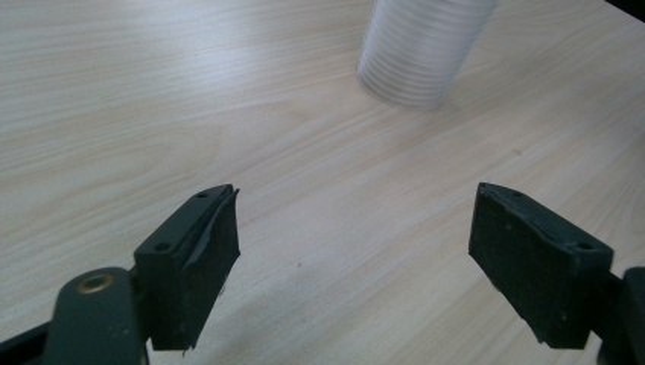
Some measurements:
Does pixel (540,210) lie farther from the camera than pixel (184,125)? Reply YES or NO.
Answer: NO.
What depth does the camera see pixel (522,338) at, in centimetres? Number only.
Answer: 15.3
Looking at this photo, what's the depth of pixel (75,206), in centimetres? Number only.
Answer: 14.9
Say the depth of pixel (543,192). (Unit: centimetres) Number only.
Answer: 21.2
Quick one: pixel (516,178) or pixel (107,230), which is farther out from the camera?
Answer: pixel (516,178)
